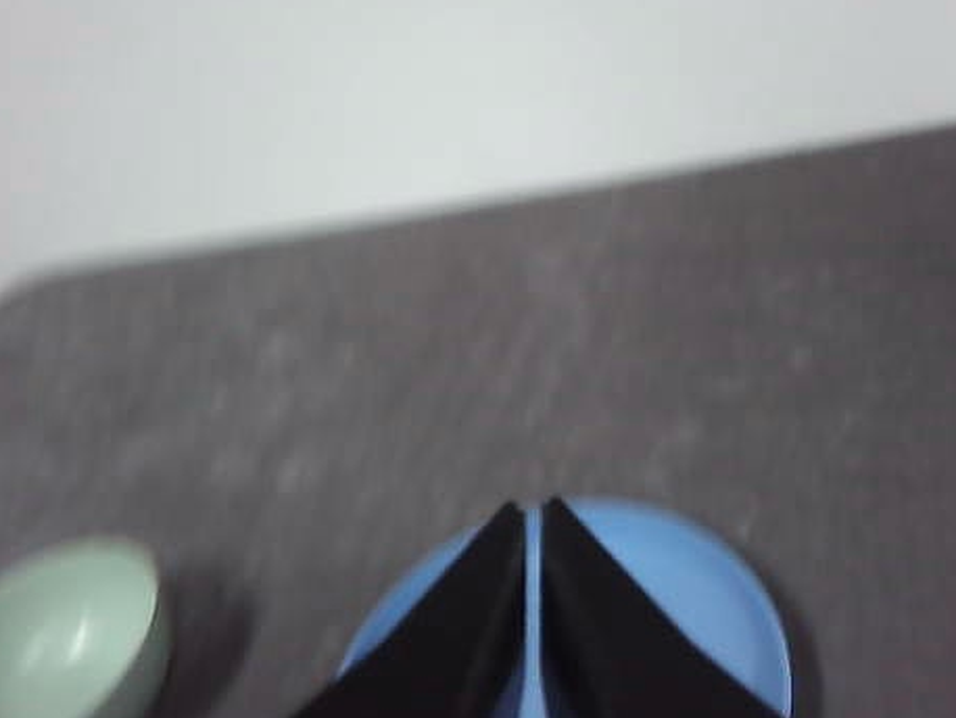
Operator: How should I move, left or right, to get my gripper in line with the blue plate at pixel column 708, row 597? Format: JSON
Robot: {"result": "right"}
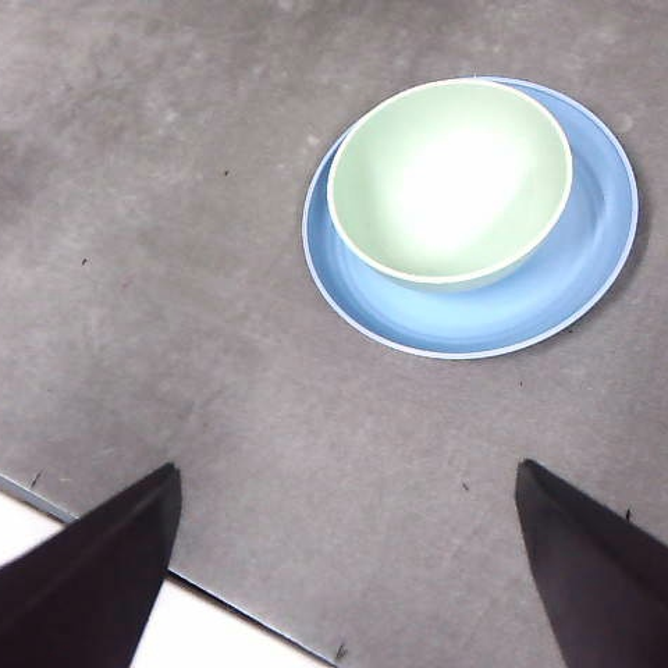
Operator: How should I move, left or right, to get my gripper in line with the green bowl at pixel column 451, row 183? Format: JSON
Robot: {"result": "right"}
